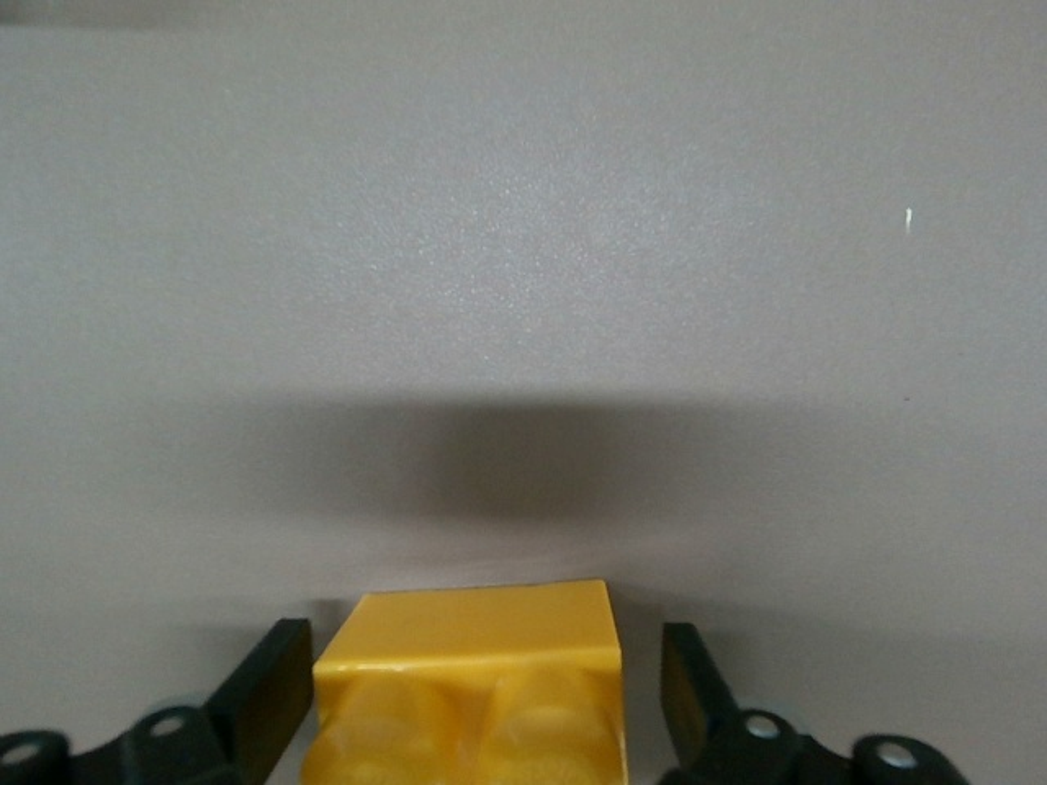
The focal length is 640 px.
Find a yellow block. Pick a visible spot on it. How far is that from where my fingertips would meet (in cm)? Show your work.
Where the fingertips would meet: at (488, 639), depth ~ 16.4 cm
Yellow block: at (452, 686), depth ~ 13.1 cm
Ahead = object depth - fingertip depth = 13.1 - 16.4 = -3.3 cm
Right of the fingertips ~ -0.5 cm
Down from the fingertips ~ -0.3 cm
Total distance = sqrt(ahead**2 + right**2 + down**2) = sqrt((-3.3)**2 + (-0.5)**2 + (-0.3)**2) = 3.4 cm
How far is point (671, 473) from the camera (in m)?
0.154
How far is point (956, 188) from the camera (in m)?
0.147
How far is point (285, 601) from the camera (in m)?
0.158
